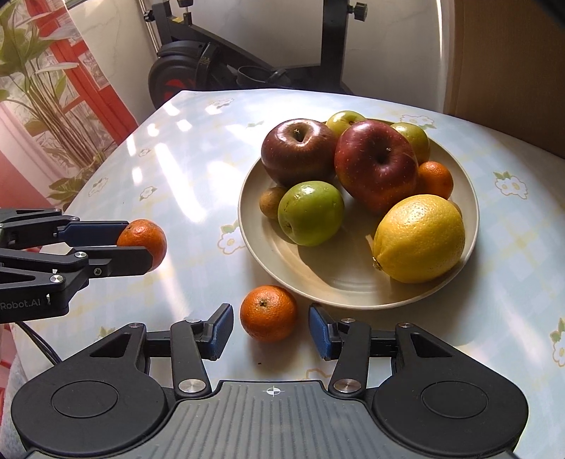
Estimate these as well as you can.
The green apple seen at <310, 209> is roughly 4.8 cm across.
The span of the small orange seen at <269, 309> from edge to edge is 3.7 cm.
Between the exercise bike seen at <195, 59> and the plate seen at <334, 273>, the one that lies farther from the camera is the exercise bike.
